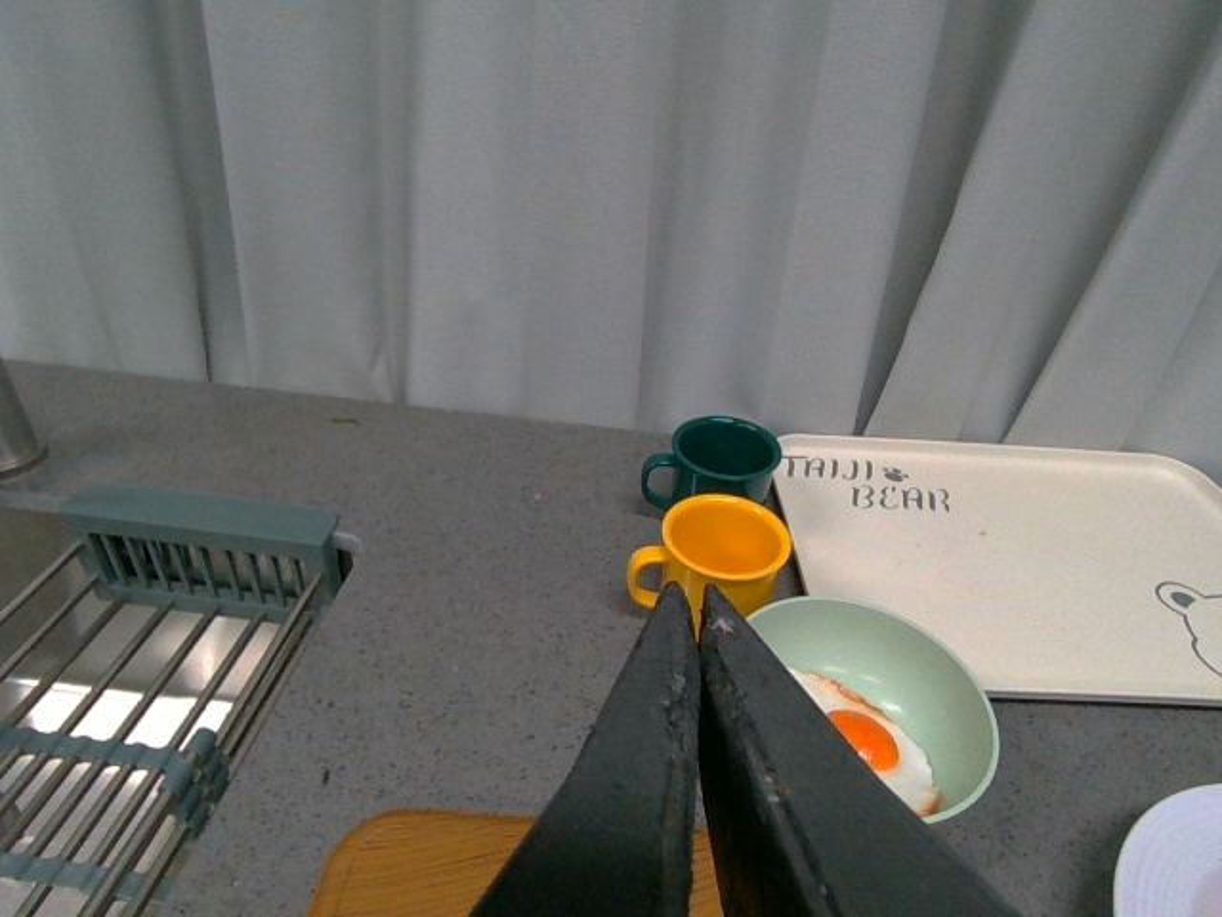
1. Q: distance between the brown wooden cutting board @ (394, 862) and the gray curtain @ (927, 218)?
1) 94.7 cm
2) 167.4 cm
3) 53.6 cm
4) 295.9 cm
3)
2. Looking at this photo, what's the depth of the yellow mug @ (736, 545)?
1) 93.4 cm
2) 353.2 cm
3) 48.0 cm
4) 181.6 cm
3)
